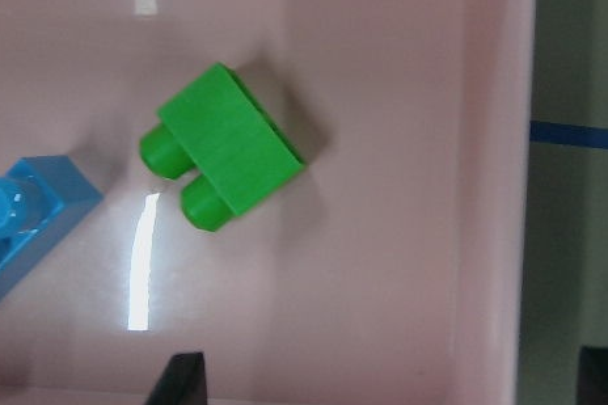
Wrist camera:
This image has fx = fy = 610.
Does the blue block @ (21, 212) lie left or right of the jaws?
Left!
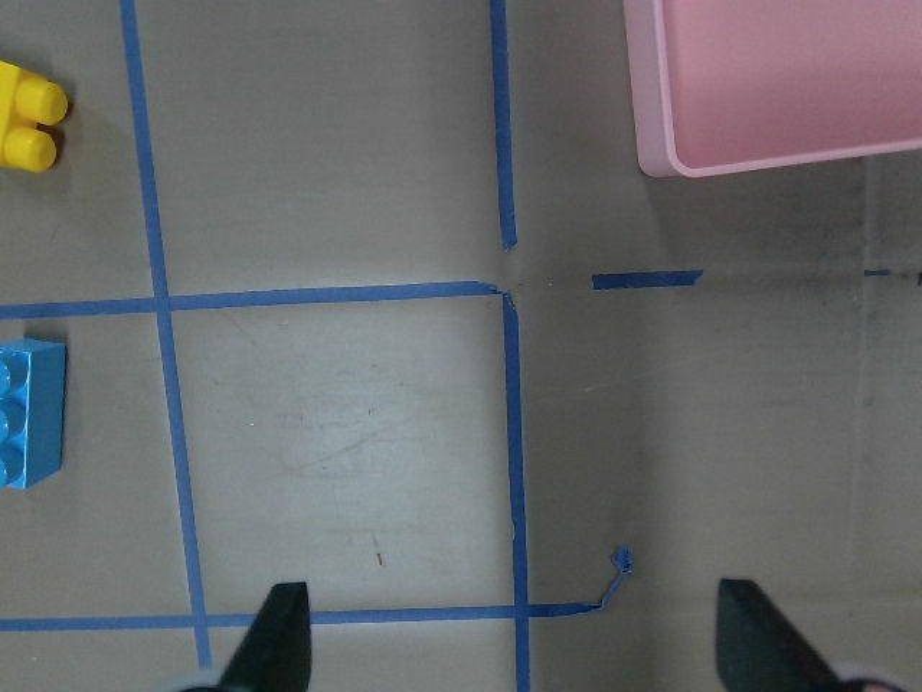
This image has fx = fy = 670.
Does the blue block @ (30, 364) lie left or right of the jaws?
Left!
